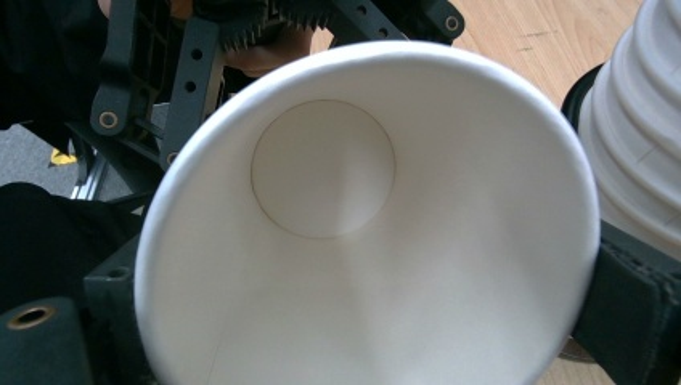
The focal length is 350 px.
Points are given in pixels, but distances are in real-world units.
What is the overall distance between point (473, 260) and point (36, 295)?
0.947 ft

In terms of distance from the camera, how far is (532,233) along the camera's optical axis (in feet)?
0.233

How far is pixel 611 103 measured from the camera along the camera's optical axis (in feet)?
0.357

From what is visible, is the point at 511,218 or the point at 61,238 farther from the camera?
the point at 61,238

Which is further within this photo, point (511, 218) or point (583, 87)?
point (583, 87)

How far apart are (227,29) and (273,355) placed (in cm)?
10.2

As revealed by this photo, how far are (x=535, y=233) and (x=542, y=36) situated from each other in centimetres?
36.2

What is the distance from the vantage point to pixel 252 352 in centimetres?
7.7

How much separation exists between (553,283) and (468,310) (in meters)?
0.020

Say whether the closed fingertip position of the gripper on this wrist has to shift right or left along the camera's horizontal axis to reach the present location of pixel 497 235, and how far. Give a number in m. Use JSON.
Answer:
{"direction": "right", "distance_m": 0.027}

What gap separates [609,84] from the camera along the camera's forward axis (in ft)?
0.364

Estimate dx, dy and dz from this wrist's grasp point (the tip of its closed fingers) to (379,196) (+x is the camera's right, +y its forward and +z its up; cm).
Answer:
(0.5, 0.9, 0.5)

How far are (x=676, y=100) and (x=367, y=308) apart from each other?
92 millimetres

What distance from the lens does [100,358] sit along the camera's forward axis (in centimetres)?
5.3

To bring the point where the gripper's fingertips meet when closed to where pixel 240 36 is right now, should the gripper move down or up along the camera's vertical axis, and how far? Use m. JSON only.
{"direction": "up", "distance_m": 0.060}

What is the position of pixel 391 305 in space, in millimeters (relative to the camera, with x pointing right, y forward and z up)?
(14, 93, -30)

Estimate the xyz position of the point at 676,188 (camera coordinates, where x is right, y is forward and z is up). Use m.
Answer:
(0.090, 0.093, 0.001)

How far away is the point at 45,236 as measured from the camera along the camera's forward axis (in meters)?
0.267

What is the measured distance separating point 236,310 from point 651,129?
0.116m

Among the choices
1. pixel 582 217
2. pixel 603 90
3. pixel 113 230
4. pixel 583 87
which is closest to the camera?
pixel 582 217

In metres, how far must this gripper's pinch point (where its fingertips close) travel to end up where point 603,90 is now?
0.088

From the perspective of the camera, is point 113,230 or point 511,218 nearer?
point 511,218

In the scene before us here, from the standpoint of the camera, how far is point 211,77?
11.7cm

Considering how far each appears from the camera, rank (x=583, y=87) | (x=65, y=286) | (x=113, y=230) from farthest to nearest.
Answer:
1. (x=113, y=230)
2. (x=65, y=286)
3. (x=583, y=87)

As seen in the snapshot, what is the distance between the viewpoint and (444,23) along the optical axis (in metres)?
0.126

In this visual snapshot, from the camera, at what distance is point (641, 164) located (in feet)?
0.326

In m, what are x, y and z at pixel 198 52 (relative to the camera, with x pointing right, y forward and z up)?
(-0.047, 0.116, 0.047)
